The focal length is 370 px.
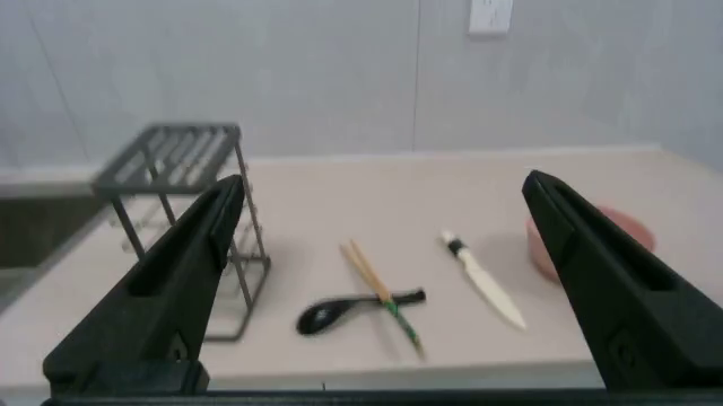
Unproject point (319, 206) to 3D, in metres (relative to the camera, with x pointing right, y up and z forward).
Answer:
(-0.075, 0.006, 0.706)

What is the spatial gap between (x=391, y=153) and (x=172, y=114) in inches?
19.99

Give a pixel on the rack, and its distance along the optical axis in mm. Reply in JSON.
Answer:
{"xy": [165, 188], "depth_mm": 339}

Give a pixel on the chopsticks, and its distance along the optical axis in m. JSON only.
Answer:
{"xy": [382, 296], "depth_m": 0.454}

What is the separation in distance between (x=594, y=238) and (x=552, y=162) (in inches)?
35.05

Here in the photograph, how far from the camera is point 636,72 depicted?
0.838 m

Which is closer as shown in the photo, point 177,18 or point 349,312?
point 349,312

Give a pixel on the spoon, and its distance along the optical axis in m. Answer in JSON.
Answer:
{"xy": [324, 315], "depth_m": 0.430}

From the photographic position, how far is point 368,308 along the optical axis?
464 millimetres

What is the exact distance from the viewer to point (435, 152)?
2.994ft

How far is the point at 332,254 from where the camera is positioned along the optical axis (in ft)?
1.868

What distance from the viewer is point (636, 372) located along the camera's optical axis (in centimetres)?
7.7

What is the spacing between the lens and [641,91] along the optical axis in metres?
0.861

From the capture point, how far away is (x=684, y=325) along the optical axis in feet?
0.230

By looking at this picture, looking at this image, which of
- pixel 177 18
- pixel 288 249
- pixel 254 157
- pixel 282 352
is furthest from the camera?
pixel 254 157

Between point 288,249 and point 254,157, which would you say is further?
point 254,157

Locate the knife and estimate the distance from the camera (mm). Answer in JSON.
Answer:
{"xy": [484, 280], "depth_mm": 497}

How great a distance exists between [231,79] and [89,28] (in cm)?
27.4

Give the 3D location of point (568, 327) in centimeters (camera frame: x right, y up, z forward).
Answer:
(24.5, -13.8, 43.1)

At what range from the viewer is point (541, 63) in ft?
2.680

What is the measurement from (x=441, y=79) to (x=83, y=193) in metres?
0.830
